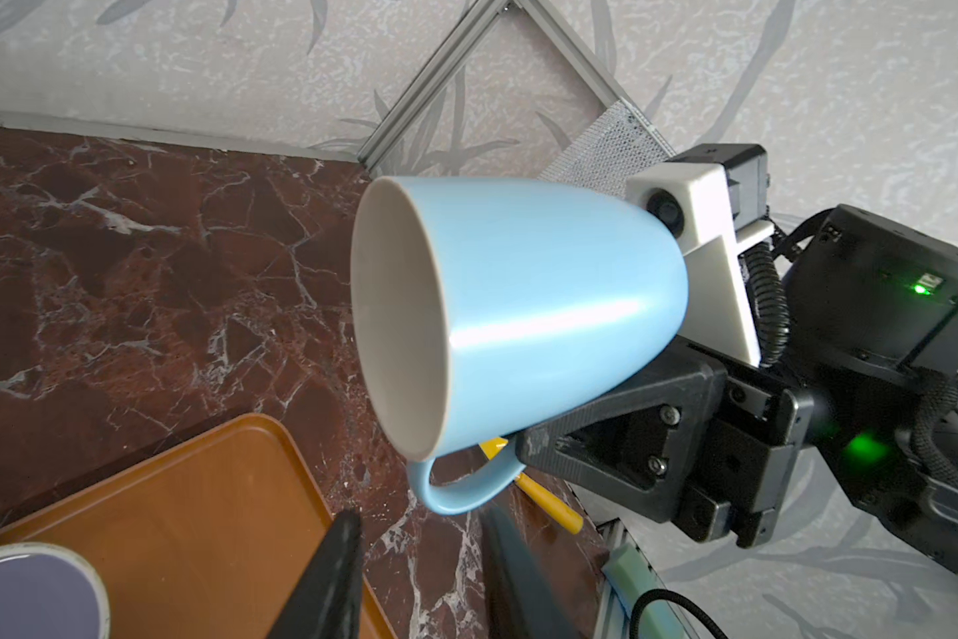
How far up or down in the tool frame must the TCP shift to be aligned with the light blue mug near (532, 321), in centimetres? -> up by 2.5 cm
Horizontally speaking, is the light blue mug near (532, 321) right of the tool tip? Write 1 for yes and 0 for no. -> 1
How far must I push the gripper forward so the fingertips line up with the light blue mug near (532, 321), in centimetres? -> 3.9 cm
